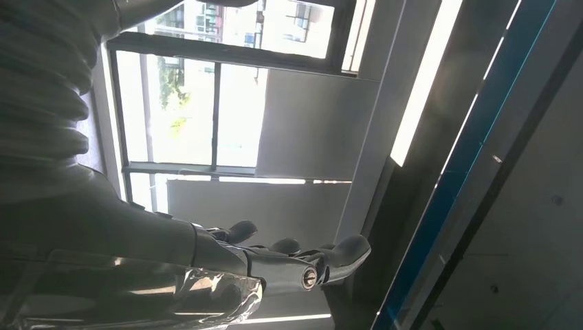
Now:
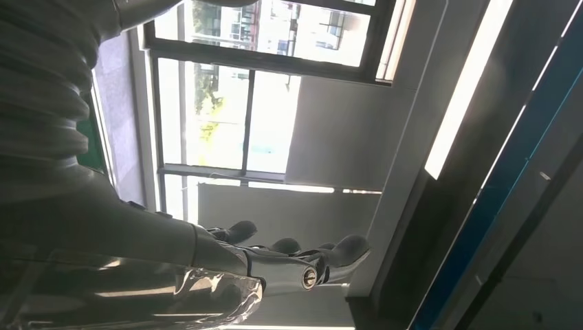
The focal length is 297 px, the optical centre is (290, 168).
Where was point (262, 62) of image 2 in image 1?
[229, 55]
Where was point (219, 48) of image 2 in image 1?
[183, 40]
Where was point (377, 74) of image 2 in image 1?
[342, 66]
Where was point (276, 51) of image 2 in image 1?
[243, 44]
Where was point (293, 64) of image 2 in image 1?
[261, 57]
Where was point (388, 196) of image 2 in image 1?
[358, 185]
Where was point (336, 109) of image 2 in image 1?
[304, 101]
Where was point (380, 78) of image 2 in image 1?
[346, 70]
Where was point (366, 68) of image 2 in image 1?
[332, 60]
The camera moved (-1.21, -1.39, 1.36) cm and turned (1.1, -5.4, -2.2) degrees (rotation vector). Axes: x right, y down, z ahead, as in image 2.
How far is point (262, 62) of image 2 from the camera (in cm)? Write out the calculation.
Match in image 1: (229, 55)
Lens distortion: small
With the camera's turn undone = (229, 55) rotated by (-1.1, 5.4, 2.2) degrees = (262, 61)
Shift in y = 61 - 62 = -1 px, too small to triangulate
Depth by eye ≈ 270.2 cm
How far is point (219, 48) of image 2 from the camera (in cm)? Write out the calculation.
Match in image 1: (183, 40)
Lens distortion: small
With the camera's turn undone = (183, 40) rotated by (-1.1, 5.4, 2.2) degrees = (219, 47)
Shift in y = 47 - 48 = -1 px, too small to triangulate
Depth by eye ≈ 269.2 cm
